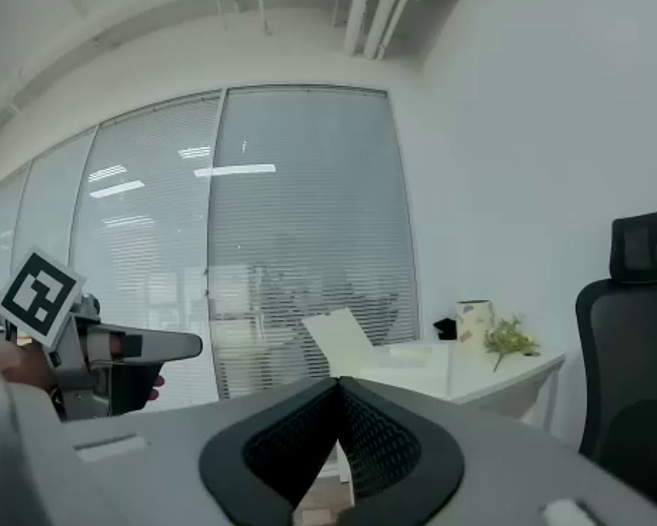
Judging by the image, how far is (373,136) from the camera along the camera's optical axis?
119.1 cm

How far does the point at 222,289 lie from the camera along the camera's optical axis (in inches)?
40.20

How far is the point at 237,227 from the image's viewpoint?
3.489 feet

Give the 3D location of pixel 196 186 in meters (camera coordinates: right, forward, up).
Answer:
(-0.722, 1.060, 0.421)

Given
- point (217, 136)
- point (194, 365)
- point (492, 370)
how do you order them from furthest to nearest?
point (217, 136), point (194, 365), point (492, 370)

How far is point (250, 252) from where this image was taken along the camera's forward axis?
105.7 cm

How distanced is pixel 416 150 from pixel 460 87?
1.494 ft

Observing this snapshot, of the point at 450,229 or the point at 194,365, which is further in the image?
the point at 450,229

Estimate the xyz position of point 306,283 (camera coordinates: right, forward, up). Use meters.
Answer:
(-0.111, 1.068, -0.103)

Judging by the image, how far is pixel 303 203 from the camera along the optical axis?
1109 millimetres

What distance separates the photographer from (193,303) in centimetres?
99.0

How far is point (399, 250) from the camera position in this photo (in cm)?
112.4

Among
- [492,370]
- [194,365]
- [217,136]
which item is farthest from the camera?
[217,136]

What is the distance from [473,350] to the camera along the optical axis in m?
0.730

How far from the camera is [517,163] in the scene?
0.656m

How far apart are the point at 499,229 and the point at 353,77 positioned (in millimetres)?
1329

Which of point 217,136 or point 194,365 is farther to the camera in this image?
point 217,136

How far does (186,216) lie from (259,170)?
0.458m

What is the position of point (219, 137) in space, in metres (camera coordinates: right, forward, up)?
(-0.642, 1.108, 0.731)

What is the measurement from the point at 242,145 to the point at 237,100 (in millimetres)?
370

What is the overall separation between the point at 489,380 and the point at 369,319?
653 mm

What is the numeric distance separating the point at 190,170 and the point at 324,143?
30.44 inches
